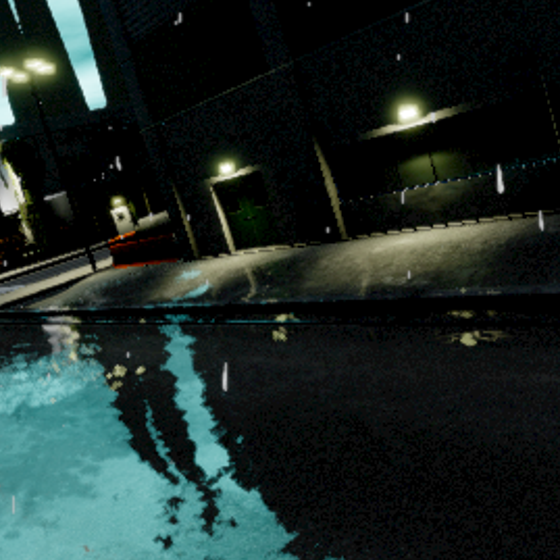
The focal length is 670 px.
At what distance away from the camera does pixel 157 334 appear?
14.8 m

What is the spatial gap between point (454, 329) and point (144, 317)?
9780mm

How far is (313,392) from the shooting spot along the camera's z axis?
8.30 metres

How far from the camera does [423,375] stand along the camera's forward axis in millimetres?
7634

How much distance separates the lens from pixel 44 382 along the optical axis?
44.9ft

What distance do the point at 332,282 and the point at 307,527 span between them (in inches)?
389

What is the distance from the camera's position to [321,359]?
9.45m

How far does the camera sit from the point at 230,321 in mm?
13364

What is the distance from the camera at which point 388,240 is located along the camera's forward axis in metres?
16.5

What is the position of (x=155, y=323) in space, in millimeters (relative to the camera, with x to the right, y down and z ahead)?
(-2753, 917, 15857)

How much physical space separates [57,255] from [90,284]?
96.5ft

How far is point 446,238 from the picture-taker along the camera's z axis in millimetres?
14450

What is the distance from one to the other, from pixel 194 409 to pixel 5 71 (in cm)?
2649

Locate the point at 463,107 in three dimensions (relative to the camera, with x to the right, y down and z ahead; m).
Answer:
(4.16, -3.91, 14.31)

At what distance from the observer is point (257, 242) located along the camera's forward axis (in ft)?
73.6

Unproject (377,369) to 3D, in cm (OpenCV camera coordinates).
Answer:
(126, 108, 832)
